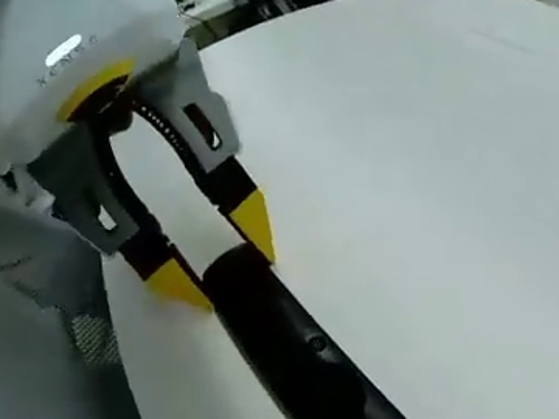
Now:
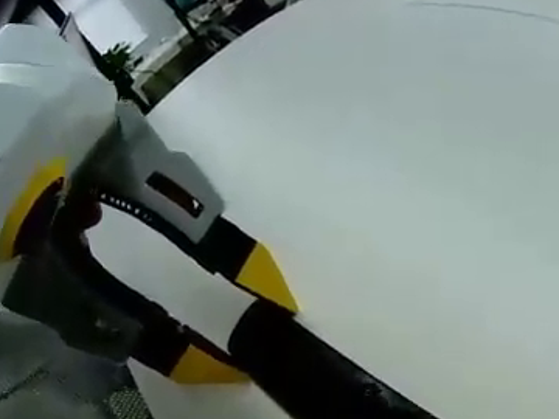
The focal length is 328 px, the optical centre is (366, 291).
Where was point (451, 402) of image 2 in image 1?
[393, 370]
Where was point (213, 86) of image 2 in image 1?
[259, 47]
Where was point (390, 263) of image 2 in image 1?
[372, 237]
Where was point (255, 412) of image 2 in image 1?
[211, 337]
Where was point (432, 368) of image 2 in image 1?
[384, 336]
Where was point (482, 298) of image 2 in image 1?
[445, 288]
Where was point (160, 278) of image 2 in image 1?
[159, 202]
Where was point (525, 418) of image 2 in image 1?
[458, 403]
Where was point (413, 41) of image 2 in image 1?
[455, 60]
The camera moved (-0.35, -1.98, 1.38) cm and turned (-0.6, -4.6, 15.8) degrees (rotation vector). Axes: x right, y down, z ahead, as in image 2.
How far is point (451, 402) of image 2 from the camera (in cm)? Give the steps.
Same point in image 1: (393, 370)
Lens distortion: too large to triangulate
Depth by eye: about 13.6 cm
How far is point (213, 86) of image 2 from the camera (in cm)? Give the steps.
Same point in image 1: (259, 47)
Lens distortion: too large to triangulate
Depth by eye: about 41.7 cm
